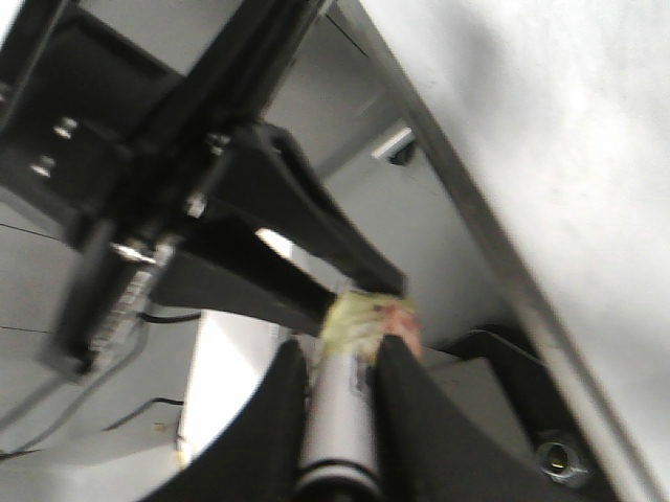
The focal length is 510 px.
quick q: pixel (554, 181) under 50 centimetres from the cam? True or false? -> True
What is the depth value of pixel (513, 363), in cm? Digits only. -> 93.7
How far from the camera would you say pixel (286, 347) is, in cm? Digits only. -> 10.9
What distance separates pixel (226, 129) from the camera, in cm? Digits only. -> 14.0
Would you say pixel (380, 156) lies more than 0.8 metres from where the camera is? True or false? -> True
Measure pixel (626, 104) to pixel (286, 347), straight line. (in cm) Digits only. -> 12.9
